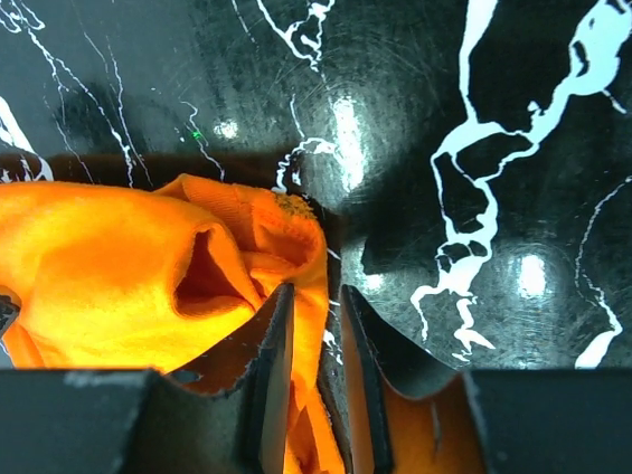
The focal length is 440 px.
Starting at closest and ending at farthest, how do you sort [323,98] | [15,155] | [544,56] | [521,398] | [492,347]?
1. [521,398]
2. [544,56]
3. [323,98]
4. [492,347]
5. [15,155]

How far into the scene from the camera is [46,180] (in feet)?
0.599

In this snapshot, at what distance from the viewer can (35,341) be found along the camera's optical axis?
246 mm

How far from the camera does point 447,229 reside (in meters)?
0.135

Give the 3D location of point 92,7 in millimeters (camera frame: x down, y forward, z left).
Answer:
(-76, 145, 74)

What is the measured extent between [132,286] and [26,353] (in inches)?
6.30

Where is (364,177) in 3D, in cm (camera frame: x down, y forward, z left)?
(-1.9, 13.7, -1.5)

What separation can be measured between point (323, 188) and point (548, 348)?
9.1 cm

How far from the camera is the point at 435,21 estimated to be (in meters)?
0.108

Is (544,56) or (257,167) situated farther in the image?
(257,167)

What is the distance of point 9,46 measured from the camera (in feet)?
0.553

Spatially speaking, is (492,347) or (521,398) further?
(492,347)

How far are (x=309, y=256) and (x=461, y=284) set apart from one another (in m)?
0.051

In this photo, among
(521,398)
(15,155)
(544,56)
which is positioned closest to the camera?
(521,398)

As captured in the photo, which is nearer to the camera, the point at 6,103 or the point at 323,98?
the point at 323,98

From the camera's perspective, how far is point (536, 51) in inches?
4.05

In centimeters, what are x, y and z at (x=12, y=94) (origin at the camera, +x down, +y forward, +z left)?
(-5.9, 18.1, 12.6)

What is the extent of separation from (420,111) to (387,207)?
1.27 inches

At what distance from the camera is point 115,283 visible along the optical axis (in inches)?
6.23

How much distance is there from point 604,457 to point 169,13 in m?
0.150

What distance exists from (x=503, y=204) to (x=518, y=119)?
2.4 cm

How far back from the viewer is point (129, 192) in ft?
0.520

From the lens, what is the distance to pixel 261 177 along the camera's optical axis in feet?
0.501
